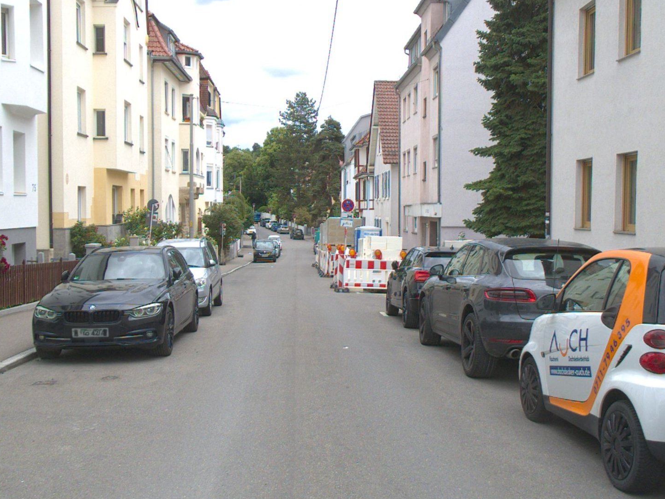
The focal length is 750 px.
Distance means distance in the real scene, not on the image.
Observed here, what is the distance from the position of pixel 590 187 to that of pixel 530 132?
770 centimetres

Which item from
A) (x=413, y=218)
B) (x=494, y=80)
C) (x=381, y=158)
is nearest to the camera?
(x=494, y=80)

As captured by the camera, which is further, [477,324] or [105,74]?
[105,74]

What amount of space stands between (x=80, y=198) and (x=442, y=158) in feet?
47.3

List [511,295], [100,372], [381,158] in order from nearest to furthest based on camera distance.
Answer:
[511,295] < [100,372] < [381,158]

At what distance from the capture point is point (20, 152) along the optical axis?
2003cm

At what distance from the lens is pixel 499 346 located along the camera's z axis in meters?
8.35

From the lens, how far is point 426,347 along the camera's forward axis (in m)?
11.3

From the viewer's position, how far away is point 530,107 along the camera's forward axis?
76.1 feet

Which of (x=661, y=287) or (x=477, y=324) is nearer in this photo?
(x=661, y=287)

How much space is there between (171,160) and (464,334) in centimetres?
3689

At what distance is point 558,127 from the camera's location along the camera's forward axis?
650 inches

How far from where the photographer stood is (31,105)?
19.0 metres

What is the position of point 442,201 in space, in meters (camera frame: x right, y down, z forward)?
(4.50, -1.87, 30.65)

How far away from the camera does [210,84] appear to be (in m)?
60.8

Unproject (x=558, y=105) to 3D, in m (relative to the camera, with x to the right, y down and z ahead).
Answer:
(4.97, -3.01, 16.49)

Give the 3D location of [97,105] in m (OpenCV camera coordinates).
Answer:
(-9.28, -5.40, 29.11)

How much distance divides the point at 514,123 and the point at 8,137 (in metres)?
14.6

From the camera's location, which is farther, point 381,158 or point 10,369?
point 381,158

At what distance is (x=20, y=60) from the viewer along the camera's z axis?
1860 centimetres

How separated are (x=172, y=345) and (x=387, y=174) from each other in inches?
1565

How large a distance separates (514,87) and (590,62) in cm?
858

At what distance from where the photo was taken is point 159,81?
41.0 meters
